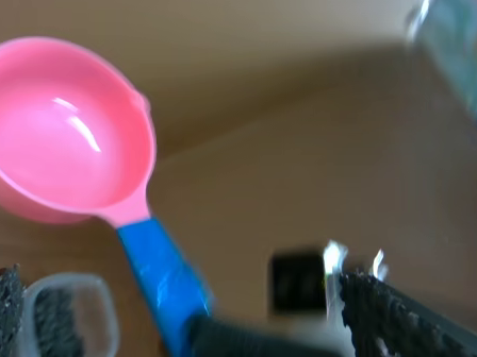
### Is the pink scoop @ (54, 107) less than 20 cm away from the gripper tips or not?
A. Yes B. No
A

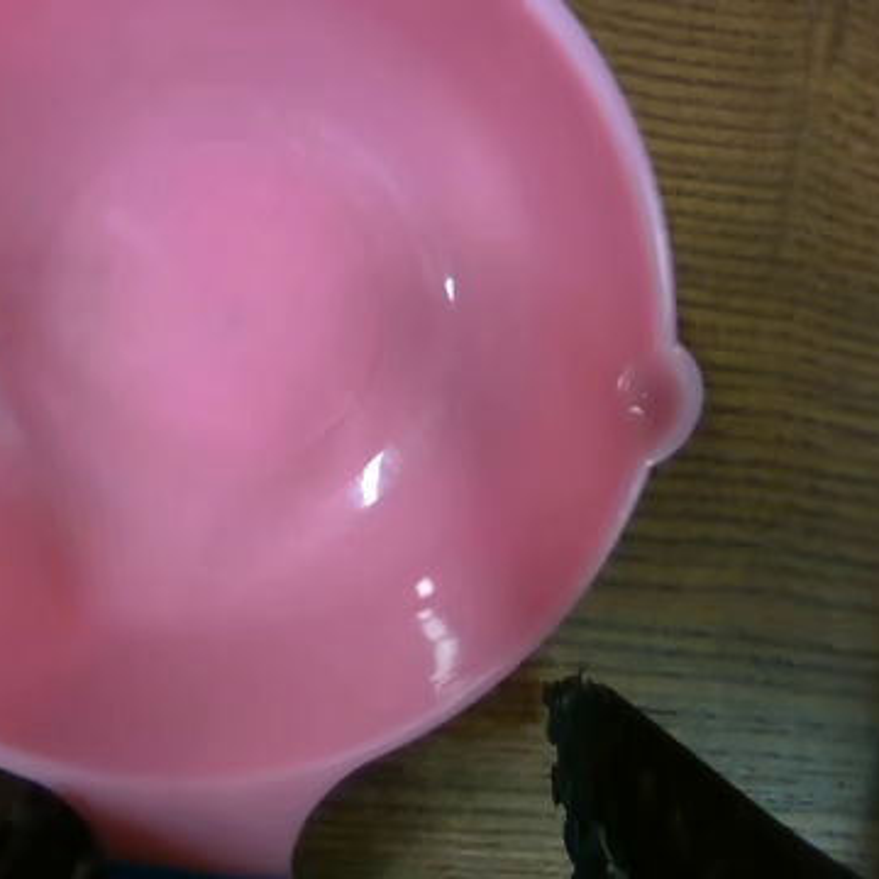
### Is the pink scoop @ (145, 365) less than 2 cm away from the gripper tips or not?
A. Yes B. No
B

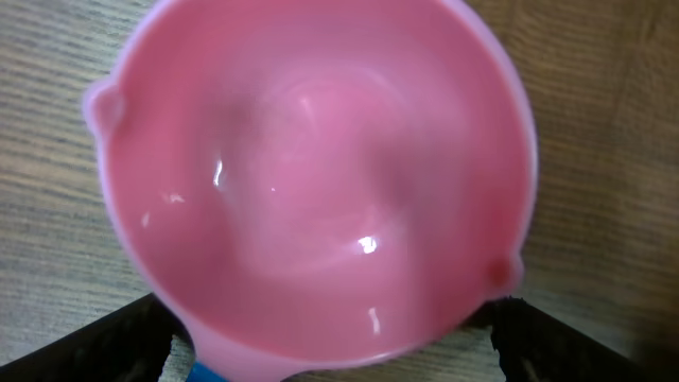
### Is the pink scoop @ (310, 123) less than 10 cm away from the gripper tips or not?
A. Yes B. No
A

